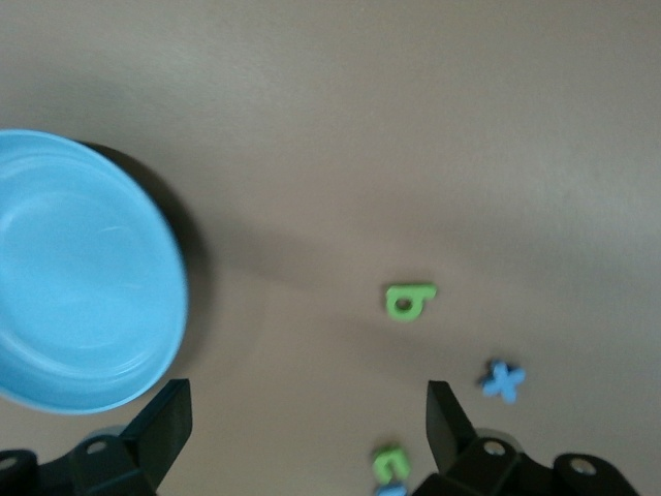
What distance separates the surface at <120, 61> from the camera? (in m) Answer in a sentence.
Relative to the camera, the surface at <120, 61> sits at a depth of 0.255 meters.
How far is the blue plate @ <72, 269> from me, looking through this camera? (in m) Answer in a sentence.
From where the picture was taken, the blue plate @ <72, 269> is about 0.287 meters away.
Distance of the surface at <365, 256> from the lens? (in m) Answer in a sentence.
From where the picture was taken, the surface at <365, 256> is about 0.270 meters away.
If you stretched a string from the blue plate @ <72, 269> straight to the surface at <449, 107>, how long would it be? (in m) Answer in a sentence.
Going straight from the blue plate @ <72, 269> to the surface at <449, 107> covers 0.282 meters.
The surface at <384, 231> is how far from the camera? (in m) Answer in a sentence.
The surface at <384, 231> has a depth from the camera of 0.265 meters.
